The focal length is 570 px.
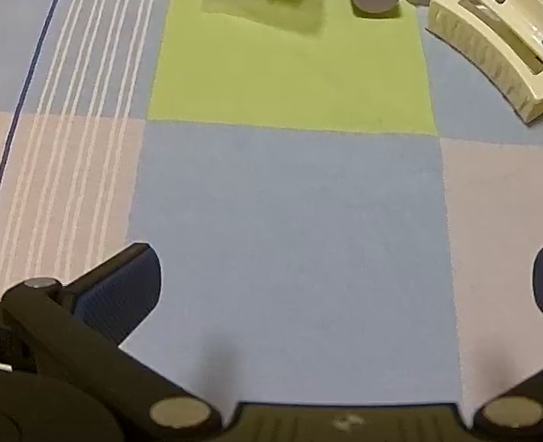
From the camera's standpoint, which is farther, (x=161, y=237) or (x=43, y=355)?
(x=161, y=237)

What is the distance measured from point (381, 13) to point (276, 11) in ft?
0.201

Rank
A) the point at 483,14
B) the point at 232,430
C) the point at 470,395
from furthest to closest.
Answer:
1. the point at 483,14
2. the point at 470,395
3. the point at 232,430

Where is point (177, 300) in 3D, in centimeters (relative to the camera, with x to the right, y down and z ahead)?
(-4.1, 3.5, 24.6)

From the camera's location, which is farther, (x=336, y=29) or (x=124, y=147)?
(x=336, y=29)

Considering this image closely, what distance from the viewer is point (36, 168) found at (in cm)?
26.7

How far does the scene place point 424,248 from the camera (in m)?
0.256

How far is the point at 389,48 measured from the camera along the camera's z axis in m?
0.300

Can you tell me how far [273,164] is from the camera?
0.271 m

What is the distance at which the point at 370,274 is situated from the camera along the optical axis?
0.251 meters

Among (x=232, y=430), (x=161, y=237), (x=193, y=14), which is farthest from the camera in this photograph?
(x=193, y=14)

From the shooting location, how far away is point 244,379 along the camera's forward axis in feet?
0.764

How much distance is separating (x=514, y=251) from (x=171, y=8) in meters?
0.228

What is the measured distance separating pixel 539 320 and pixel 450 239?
5.8 cm

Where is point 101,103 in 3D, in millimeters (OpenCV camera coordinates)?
(-89, -57, 282)

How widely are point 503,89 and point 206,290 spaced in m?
0.186

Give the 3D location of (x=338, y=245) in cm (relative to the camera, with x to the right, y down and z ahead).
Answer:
(3.0, 1.1, 25.6)

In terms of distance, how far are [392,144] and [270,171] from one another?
6.2cm

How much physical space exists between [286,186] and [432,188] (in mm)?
71

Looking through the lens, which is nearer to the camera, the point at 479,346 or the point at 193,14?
the point at 479,346

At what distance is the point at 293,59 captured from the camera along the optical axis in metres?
0.295

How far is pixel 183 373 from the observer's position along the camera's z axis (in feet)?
0.766

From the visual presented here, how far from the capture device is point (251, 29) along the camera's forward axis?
0.303 meters
